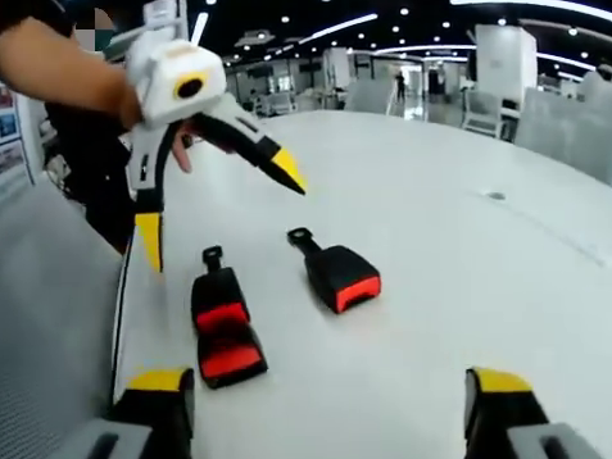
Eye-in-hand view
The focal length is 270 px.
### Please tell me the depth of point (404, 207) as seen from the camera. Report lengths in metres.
0.388

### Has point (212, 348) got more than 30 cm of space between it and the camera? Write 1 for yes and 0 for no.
0

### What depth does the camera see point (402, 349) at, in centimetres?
18.7

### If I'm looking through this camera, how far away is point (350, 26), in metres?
5.250

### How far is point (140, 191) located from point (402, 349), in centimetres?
25.0

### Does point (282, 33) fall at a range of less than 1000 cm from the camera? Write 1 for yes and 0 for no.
1

